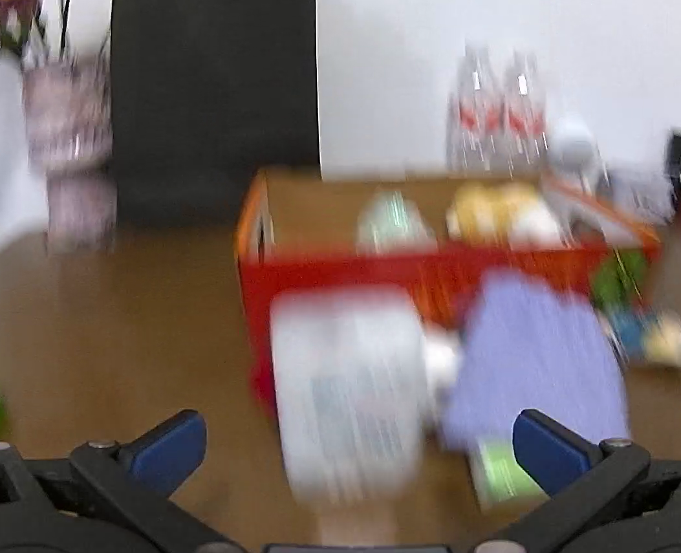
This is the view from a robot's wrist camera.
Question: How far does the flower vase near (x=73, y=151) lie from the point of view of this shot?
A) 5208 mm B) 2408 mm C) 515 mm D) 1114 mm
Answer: C

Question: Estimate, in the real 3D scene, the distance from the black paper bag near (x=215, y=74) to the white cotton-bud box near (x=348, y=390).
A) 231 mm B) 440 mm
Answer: B

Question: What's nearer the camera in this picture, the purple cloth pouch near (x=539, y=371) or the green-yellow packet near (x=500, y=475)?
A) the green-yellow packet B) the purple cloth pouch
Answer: A

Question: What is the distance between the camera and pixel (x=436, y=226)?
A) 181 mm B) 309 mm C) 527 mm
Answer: C

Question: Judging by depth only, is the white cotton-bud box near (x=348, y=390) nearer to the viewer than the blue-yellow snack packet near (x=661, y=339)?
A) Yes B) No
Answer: A

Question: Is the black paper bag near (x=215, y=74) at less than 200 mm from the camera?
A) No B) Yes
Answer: A

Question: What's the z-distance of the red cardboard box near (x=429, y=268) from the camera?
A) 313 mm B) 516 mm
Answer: A

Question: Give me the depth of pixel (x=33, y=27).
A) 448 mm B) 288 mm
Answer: A

